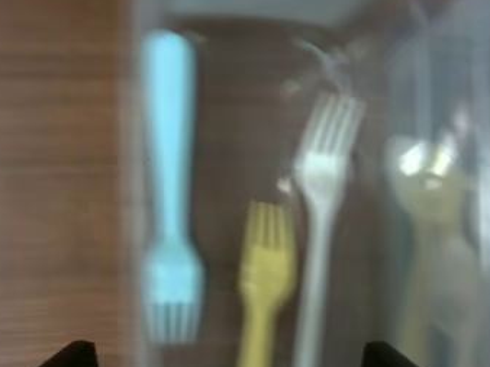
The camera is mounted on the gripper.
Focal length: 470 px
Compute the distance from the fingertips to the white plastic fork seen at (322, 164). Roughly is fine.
Approx. 19 cm

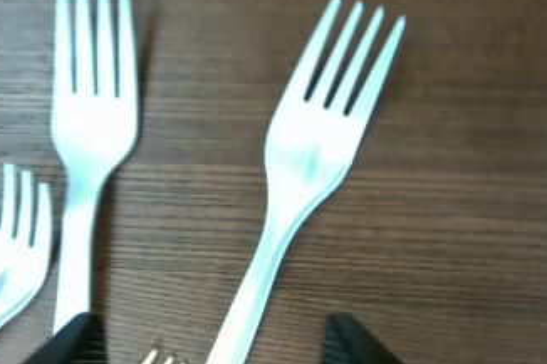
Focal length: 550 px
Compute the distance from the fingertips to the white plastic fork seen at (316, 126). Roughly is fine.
Approx. 9 cm

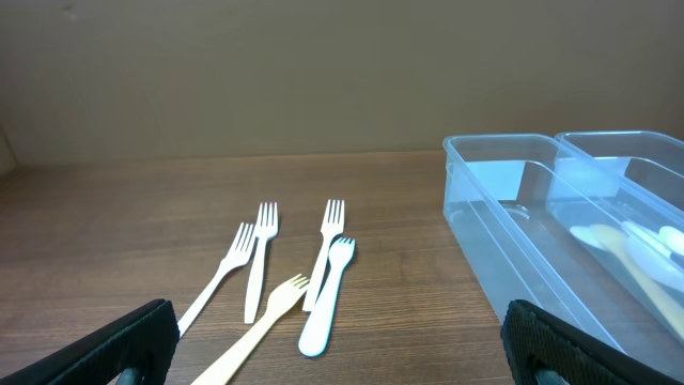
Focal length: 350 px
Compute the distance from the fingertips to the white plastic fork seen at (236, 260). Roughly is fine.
Approx. 31 cm

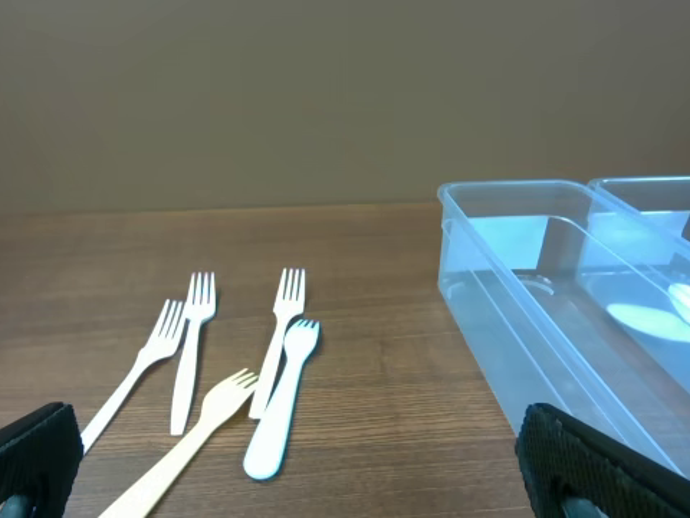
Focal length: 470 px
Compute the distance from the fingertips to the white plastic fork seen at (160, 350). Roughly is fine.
Approx. 31 cm

